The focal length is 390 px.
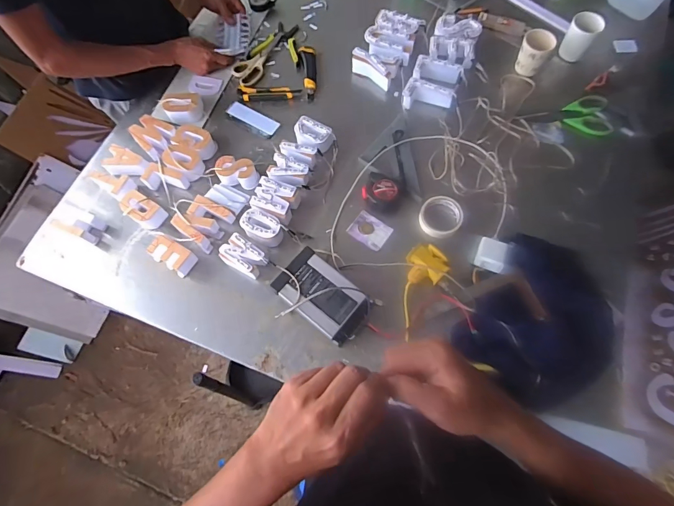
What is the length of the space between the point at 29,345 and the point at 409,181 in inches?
62.53

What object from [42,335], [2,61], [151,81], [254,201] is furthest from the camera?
[42,335]

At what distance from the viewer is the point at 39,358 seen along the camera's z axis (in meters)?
1.554

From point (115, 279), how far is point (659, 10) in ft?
5.229

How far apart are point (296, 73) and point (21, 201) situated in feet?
3.909

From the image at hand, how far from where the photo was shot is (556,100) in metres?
1.107

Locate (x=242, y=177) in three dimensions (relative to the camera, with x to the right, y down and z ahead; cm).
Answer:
(-20.9, -16.8, 86.4)

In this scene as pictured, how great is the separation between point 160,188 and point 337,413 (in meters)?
0.771

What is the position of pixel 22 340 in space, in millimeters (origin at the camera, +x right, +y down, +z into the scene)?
(-1206, 334, 1514)

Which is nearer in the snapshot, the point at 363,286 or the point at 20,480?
the point at 363,286

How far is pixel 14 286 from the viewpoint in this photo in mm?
1433

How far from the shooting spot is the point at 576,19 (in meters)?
0.975

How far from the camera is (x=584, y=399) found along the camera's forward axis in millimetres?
681

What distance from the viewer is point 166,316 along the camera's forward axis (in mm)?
840

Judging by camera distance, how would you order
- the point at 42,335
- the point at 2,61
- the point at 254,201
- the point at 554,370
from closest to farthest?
the point at 554,370 < the point at 254,201 < the point at 2,61 < the point at 42,335

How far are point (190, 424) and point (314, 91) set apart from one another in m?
1.292

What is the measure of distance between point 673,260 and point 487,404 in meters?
1.508

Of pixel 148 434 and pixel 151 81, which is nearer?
pixel 151 81

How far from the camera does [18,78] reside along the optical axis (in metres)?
1.389

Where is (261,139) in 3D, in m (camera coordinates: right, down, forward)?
(-0.186, -0.280, 0.957)

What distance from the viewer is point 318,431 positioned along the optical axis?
296mm

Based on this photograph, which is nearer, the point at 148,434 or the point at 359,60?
the point at 359,60

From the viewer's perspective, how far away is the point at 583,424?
2.202ft
